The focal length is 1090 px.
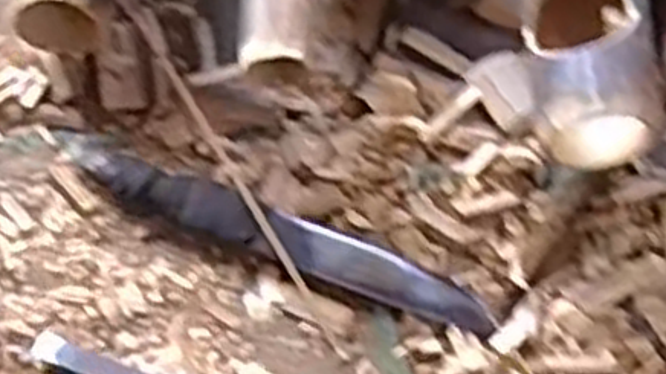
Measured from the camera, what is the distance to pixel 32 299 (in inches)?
24.99

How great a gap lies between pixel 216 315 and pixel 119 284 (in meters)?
0.06

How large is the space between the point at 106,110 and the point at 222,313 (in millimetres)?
156

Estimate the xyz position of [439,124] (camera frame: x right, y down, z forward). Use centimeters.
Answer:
(6.9, -4.1, 73.2)

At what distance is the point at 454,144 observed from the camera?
73.3 cm

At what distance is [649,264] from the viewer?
27.99 inches

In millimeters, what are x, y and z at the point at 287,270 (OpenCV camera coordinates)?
(-28, 52, 669)

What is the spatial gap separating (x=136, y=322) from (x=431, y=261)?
186 mm

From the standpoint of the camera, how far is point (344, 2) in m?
0.76

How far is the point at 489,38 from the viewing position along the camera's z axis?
0.76 meters

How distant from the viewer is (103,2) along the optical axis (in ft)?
2.24

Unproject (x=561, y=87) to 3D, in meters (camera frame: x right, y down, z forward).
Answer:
(0.121, -0.053, 0.599)

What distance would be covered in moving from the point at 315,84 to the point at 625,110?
8.75 inches

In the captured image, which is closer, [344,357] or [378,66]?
[344,357]

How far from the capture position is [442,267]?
0.68 m

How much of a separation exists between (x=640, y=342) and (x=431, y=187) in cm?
15.7

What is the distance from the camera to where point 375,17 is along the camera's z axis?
2.475ft

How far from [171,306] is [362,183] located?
147 mm

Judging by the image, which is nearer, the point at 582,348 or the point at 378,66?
the point at 582,348

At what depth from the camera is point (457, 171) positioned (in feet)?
2.34
